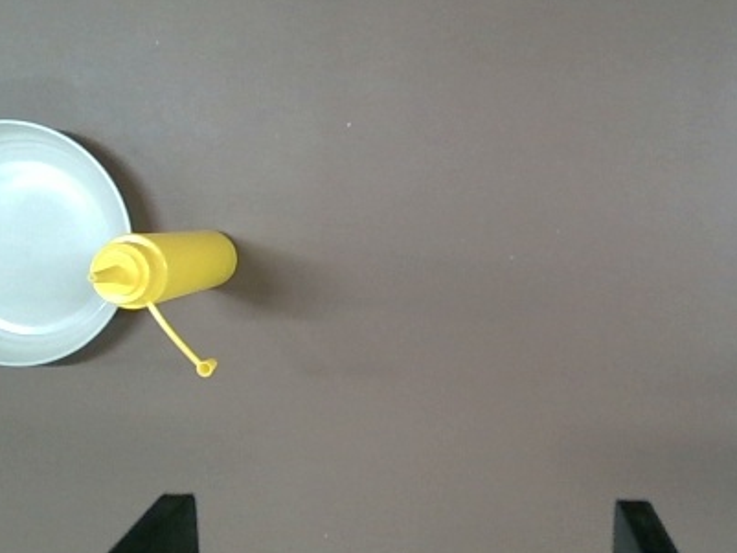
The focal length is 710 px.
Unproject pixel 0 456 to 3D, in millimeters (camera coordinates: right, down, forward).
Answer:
(-312, 154, 655)

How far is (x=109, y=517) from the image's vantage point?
645 millimetres

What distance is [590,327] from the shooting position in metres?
0.562

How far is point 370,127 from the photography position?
575mm

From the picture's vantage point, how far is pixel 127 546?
0.134 metres

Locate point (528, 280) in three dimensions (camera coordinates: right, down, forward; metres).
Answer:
(0.130, 0.003, 0.567)

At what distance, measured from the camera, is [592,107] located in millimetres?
545

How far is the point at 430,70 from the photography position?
0.562 m

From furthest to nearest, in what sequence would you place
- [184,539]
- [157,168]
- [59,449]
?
[59,449] → [157,168] → [184,539]

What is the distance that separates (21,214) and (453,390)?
0.384 metres

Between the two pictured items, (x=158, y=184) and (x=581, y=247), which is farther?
(x=158, y=184)

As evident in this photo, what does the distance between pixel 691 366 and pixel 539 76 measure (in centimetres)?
26.5

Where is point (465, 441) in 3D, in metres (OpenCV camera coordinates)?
(0.082, 0.137, 0.588)

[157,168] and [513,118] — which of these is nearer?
[513,118]

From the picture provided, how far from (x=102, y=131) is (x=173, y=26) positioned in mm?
105

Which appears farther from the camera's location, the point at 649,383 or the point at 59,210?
the point at 59,210

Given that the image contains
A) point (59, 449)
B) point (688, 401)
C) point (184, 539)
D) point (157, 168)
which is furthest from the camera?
point (59, 449)

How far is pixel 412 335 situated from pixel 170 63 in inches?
11.69

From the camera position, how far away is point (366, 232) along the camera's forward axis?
1.915 ft

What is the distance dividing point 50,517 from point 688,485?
543mm

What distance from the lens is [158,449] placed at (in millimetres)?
632

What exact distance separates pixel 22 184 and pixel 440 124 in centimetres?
34.6

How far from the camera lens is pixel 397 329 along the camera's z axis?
58.8 cm
